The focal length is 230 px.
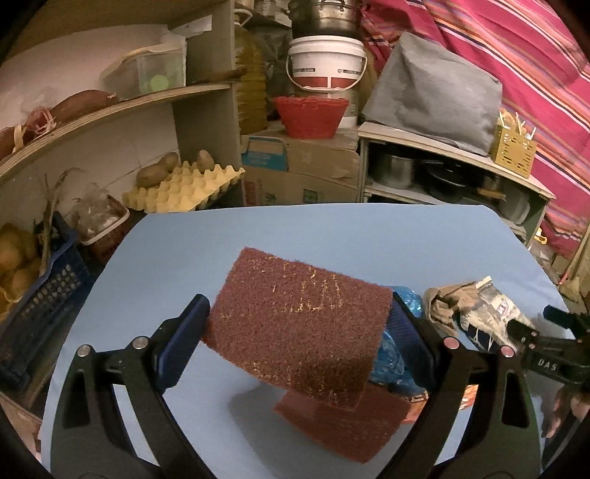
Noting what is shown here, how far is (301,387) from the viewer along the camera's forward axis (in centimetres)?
8.1

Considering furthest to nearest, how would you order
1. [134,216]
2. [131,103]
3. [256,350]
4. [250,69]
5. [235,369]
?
1. [250,69]
2. [134,216]
3. [131,103]
4. [235,369]
5. [256,350]

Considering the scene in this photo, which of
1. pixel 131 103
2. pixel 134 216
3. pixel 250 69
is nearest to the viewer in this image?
pixel 131 103

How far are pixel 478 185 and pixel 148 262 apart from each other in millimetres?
951

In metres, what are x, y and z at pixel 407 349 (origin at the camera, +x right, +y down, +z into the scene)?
(0.047, 0.048, 0.077)

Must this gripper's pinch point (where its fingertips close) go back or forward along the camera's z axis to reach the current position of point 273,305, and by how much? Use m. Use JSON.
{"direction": "back", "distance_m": 0.030}

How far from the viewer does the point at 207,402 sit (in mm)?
133

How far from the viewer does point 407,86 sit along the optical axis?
571 mm

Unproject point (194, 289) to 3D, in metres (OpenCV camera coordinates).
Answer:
(-0.109, 0.060, 0.226)

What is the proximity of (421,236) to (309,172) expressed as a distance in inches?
14.95

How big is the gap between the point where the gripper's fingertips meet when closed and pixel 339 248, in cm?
15.3

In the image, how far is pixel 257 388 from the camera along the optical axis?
147mm

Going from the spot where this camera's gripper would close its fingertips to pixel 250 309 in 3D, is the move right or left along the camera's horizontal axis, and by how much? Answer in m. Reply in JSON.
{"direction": "left", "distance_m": 0.021}

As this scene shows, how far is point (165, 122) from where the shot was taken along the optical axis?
597mm

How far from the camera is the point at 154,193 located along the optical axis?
526mm

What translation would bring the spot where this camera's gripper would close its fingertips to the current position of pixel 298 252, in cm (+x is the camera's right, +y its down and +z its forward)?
(0.5, -1.4, 13.9)

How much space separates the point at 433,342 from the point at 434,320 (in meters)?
0.13

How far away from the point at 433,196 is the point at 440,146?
201 millimetres

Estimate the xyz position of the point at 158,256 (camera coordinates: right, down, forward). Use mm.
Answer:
(-184, 30, 267)

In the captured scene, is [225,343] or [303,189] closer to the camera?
[225,343]

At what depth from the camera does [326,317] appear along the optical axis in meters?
0.10

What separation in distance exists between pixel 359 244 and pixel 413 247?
0.247 feet

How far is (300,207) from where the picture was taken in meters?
0.34

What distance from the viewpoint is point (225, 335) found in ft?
0.31

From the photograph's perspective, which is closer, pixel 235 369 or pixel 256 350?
pixel 256 350

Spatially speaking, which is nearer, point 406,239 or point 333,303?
point 333,303

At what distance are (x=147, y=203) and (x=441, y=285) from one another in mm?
624
